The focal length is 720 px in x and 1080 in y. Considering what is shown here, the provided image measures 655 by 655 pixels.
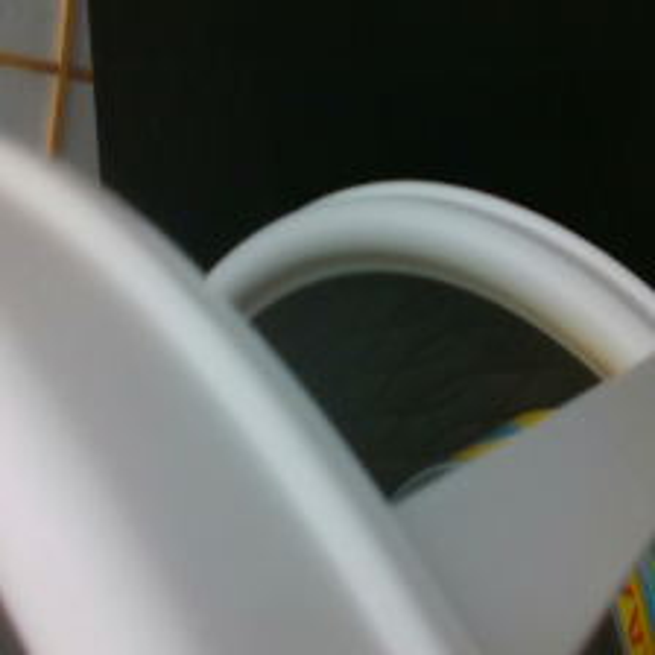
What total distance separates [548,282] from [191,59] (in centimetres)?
17.3

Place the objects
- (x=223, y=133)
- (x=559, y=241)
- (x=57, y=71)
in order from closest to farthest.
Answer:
(x=559, y=241), (x=223, y=133), (x=57, y=71)

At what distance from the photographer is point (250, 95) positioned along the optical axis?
0.29m

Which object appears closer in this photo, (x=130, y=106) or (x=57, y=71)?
(x=130, y=106)

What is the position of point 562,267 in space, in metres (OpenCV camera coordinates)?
(0.061, -0.011, 0.196)

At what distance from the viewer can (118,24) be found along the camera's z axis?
32.6 cm

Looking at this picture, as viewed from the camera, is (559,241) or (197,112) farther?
(197,112)

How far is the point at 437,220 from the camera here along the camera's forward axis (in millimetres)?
213

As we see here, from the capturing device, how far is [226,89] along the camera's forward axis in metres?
0.29

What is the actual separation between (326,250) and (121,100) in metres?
0.14

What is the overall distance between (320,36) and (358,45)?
0.02 m

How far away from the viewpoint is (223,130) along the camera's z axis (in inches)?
11.67

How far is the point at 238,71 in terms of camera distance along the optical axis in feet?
0.95

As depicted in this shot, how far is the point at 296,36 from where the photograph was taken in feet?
0.90

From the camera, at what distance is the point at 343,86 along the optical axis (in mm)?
265

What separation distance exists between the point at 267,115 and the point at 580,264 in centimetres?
13.6

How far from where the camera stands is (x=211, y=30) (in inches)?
11.63

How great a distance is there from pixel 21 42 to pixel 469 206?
450 mm

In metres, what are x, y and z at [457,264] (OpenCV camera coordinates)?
(0.035, -0.012, 0.210)

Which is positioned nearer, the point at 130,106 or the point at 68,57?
the point at 130,106

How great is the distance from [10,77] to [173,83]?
0.997 ft

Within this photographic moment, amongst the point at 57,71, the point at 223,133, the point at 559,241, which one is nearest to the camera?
the point at 559,241

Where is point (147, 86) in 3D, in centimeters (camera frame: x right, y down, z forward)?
(-8.4, -7.1, 31.7)
